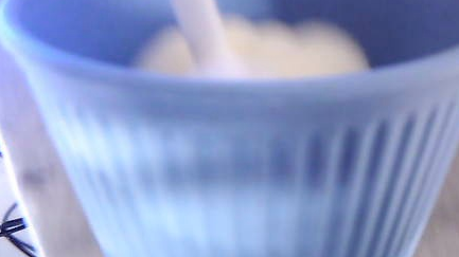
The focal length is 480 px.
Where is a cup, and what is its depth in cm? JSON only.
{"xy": [263, 212], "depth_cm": 6.8}
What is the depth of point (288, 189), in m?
0.07
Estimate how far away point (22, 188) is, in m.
0.16
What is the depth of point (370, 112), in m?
0.06
